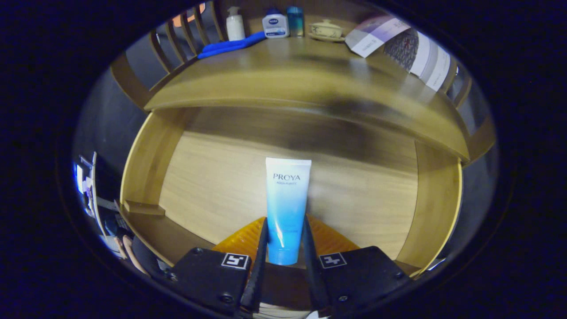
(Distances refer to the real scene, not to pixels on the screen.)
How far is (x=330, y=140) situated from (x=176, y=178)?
30.0 centimetres

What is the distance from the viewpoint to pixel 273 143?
23.1 cm

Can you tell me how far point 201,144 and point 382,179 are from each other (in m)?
0.33

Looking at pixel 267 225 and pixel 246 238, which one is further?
pixel 267 225

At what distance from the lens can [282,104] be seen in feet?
0.36

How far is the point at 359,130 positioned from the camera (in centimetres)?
22.9

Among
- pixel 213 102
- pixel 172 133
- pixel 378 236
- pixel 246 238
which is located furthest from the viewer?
pixel 172 133

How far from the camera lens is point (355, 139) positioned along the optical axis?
223 mm

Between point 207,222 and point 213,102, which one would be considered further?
point 207,222

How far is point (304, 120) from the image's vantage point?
244 millimetres

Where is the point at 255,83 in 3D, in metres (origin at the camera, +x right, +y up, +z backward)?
(-0.032, 0.090, -0.120)

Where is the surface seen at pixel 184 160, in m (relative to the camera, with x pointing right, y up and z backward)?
(-0.203, 0.002, -0.227)

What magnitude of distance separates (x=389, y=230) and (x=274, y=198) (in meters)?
0.21

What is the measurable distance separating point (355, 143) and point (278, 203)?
177mm

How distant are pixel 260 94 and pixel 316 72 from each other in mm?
71

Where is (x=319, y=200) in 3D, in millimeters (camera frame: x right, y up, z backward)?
(45, -64, -193)

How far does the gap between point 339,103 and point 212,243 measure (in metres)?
0.27

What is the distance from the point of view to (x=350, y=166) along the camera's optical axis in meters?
0.21

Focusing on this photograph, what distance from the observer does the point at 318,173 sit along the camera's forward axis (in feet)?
0.68

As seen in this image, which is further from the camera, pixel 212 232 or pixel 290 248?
pixel 212 232

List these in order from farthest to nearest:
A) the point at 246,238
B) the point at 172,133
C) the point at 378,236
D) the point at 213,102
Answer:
the point at 172,133
the point at 378,236
the point at 213,102
the point at 246,238

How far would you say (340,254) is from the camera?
61mm

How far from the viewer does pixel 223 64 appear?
0.524ft
